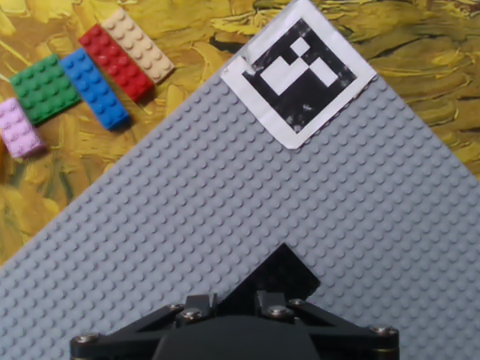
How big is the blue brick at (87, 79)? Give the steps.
Physical size ≈ 5.1 cm
Opposite edges: (70, 54), (118, 125)
Size in pixels = √((118 - 70)² + (125 - 54)²) = 86 px
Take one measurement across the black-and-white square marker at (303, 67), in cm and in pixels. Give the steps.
Physical size ≈ 7.2 cm
Opposite edges: (254, 113), (340, 34)
Size in pixels = √((340 - 254)² + (113 - 34)²) = 117 px
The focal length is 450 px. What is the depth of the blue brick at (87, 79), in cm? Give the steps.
Depth = focal length × physical size / size in pixels = 450 × 5.1 / 86 = 26.7 cm
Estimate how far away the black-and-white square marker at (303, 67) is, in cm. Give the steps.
Depth = focal length × physical size / size in pixels = 450 × 7.2 / 117 = 27.7 cm
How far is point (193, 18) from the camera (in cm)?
27.9
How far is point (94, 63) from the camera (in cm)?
27.2
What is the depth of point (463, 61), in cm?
28.2
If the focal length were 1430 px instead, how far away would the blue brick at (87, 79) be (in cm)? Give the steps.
Depth = focal length × physical size / size in pixels = 1430 × 5.1 / 86 = 84.8 cm
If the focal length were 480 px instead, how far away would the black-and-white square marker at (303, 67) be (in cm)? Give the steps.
Depth = focal length × physical size / size in pixels = 480 × 7.2 / 117 = 29.5 cm
